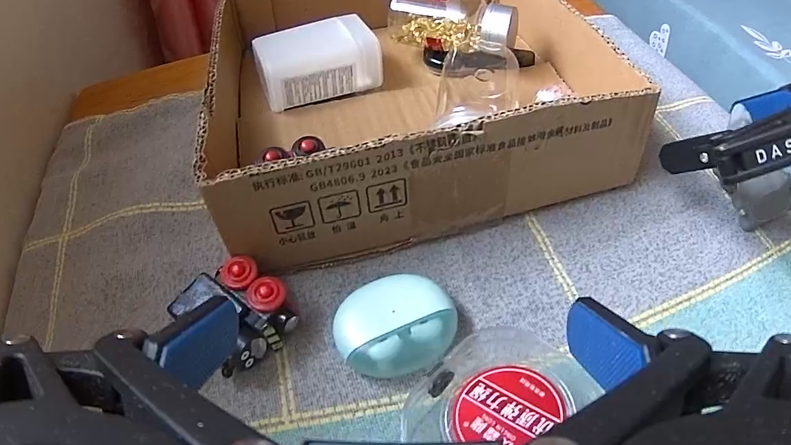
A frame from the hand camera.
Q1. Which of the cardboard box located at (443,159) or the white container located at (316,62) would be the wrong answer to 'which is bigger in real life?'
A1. The white container

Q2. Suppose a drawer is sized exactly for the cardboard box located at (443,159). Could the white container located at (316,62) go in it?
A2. Yes

